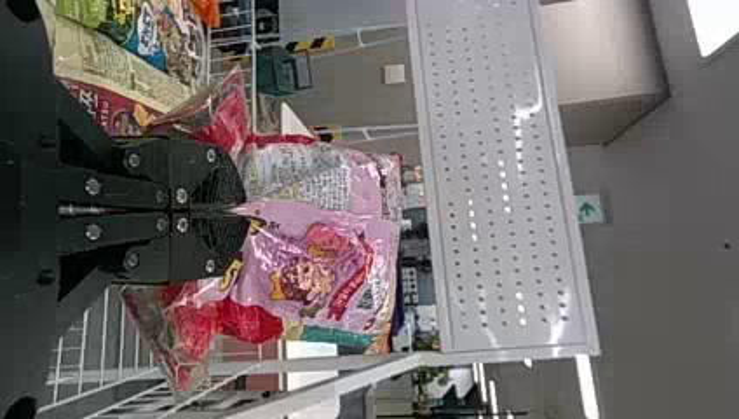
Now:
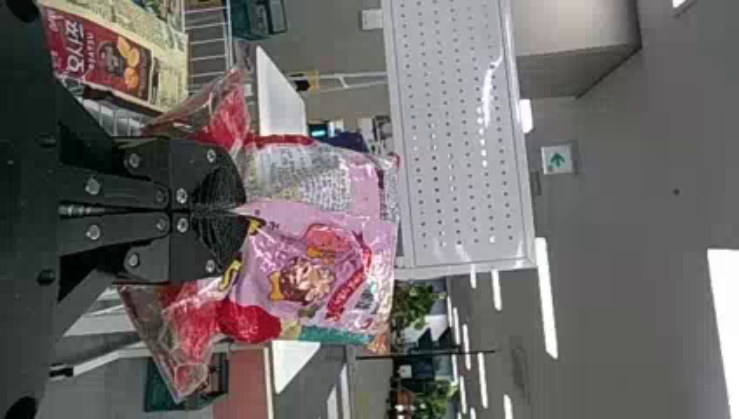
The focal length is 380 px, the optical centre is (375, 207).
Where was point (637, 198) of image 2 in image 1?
[679, 250]
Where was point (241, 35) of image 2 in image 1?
[267, 91]
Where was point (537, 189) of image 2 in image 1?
hidden
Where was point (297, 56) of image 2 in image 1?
[323, 112]
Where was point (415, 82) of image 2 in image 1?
[450, 144]
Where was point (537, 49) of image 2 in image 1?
[562, 100]
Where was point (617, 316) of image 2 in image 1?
[668, 382]
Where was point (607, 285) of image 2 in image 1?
[652, 345]
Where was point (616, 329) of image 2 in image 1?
[667, 396]
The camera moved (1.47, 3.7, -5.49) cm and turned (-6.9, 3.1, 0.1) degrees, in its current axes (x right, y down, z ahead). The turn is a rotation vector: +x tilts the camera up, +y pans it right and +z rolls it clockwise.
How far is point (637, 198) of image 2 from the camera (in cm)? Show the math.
Same point in image 1: (679, 250)
Lens distortion: small
Without the rotation = (679, 250) rotated by (6.9, -3.1, -0.1) degrees = (645, 203)
Parallax in x = 645 - 637 = 8 px, too small to triangulate
Depth by eye ~ 232.6 cm
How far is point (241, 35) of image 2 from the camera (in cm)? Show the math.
Same point in image 1: (267, 91)
Lens distortion: small
Without the rotation = (267, 91) rotated by (6.9, -3.1, -0.1) degrees = (239, 36)
Parallax in x = 239 - 241 = -2 px, too small to triangulate
Depth by eye ~ 191.1 cm
